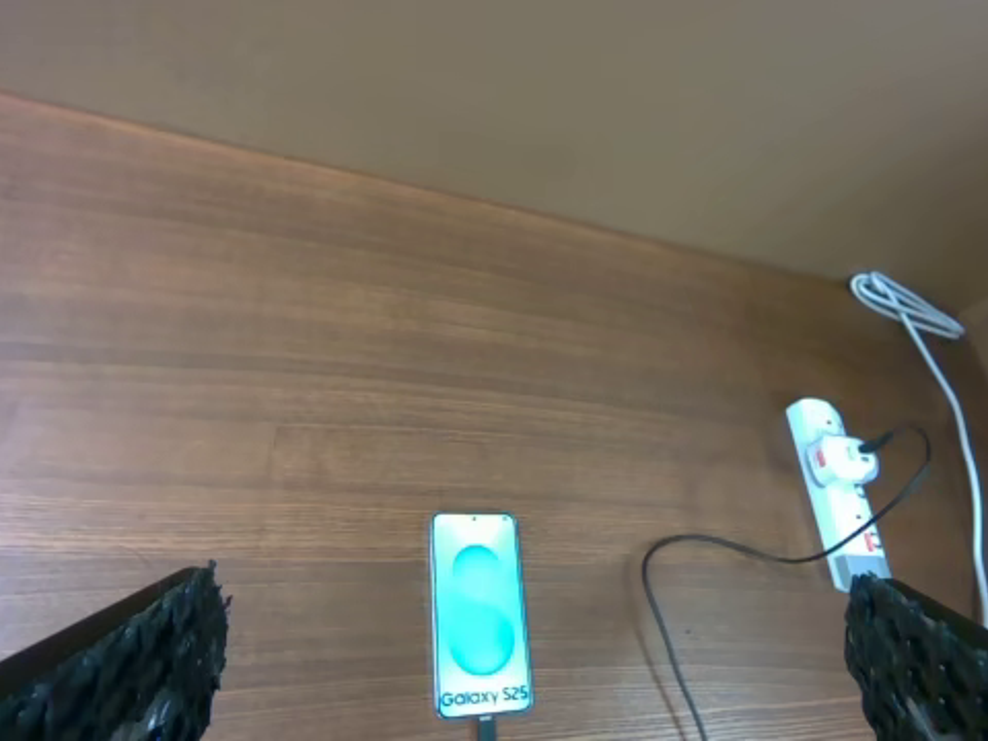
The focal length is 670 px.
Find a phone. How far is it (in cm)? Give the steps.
Location: (480, 630)
Opposite edges: (433, 616), (524, 612)
Apparent size = √((524 − 433)² + (616 − 612)²) = 91 px
Physical size ≈ 6.9 cm
Depth = focal length × physical size ÷ apparent size = 670 × 6.9 ÷ 91 = 50.8 cm
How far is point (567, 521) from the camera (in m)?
0.572
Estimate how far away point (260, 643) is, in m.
0.435
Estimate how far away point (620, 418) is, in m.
0.650
